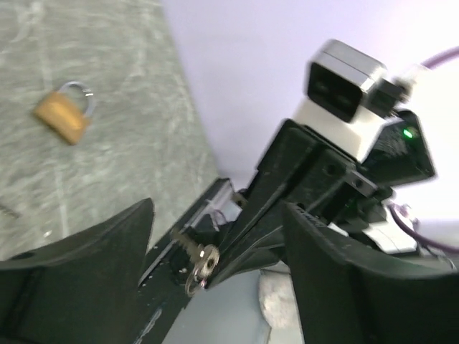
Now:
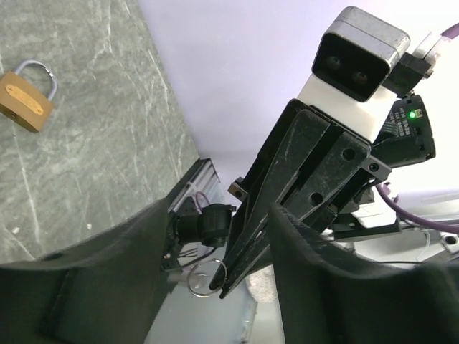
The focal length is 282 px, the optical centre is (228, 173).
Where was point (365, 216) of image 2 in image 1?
[381, 237]
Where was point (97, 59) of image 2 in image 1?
[130, 81]
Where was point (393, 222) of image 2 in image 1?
[413, 247]
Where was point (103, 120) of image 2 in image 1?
[131, 137]
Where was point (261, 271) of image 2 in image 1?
[276, 294]
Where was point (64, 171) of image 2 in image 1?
[93, 182]
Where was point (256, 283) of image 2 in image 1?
[270, 307]
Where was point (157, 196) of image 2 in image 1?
[176, 211]
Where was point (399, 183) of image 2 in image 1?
[422, 209]
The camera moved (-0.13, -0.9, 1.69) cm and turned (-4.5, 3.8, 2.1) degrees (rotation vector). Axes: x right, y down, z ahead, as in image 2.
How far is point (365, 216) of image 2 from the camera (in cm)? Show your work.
Match in image 1: (381, 237)
Lens distortion: small
With the camera's turn undone = (381, 237) rotated by (4.5, -3.8, -2.1) degrees = (357, 207)
Disparity in y = 207 - 216 = -9 px, too small to triangulate
Estimated depth ≈ 45.5 cm
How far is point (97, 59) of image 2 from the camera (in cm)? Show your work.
Match in image 1: (130, 81)
Lens distortion: small
With the camera's turn undone = (130, 81) rotated by (4.5, -3.8, -2.1) degrees = (101, 57)
Disparity in x = 101 - 97 = 4 px, too small to triangulate
Estimated depth ≈ 51.8 cm
